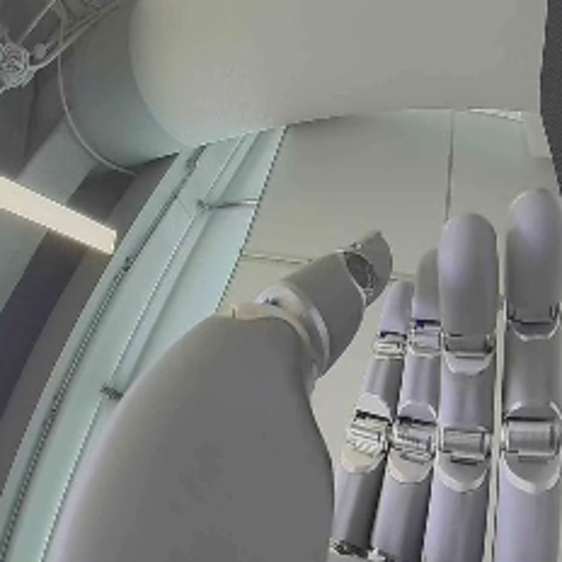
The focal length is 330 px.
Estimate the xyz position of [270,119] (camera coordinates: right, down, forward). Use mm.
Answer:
(-51, -561, 1400)

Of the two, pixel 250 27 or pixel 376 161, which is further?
pixel 376 161

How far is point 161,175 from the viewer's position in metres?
1.996

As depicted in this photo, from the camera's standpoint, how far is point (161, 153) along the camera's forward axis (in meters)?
1.870

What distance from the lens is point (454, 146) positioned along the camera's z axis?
4.922ft

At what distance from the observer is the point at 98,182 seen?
78.09 inches

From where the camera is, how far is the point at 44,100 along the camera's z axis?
1.649m

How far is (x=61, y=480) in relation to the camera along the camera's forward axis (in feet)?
4.275

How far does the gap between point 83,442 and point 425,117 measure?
2264 millimetres

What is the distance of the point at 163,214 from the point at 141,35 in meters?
0.880

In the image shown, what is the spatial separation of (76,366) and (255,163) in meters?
1.511

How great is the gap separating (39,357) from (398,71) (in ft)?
6.159

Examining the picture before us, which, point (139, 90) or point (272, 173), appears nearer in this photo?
point (139, 90)

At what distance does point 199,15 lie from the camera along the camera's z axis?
46.99 inches

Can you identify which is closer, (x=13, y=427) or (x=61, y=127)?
(x=13, y=427)

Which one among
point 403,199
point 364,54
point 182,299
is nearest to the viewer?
point 364,54

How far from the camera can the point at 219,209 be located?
2175 millimetres

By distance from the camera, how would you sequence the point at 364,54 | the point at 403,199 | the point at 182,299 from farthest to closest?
the point at 182,299, the point at 403,199, the point at 364,54

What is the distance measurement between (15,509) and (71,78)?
178.3 cm

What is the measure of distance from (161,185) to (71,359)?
0.971 meters

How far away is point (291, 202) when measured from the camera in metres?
1.708

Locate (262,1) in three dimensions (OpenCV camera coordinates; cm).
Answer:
(-7.5, -80.4, 106.1)

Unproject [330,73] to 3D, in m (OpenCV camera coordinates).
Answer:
(0.169, -0.611, 1.140)
